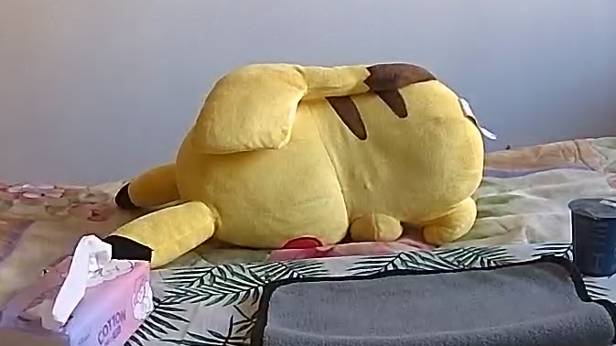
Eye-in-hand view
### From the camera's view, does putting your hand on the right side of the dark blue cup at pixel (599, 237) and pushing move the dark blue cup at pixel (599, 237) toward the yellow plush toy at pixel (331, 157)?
yes

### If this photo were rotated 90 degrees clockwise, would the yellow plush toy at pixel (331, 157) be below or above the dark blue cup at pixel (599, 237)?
above

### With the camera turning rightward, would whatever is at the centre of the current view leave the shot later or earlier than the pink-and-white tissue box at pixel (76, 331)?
later

